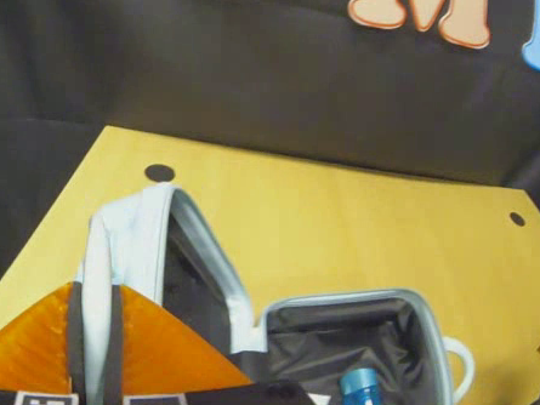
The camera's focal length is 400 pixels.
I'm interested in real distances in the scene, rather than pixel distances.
### how far apart the spot at pixel (165,56) and the spot at pixel (272,6)
roughly 211 millimetres

### how far apart the spot at pixel (15,243) and the spot at pixel (51,228)
roughly 534 millimetres

### how far apart the spot at pixel (260,164) and the spot at pixel (238,389)
roughly 691 millimetres

### how much deeper in the frame is the spot at pixel (260,164) than the spot at pixel (51,228)
roughly 268 millimetres

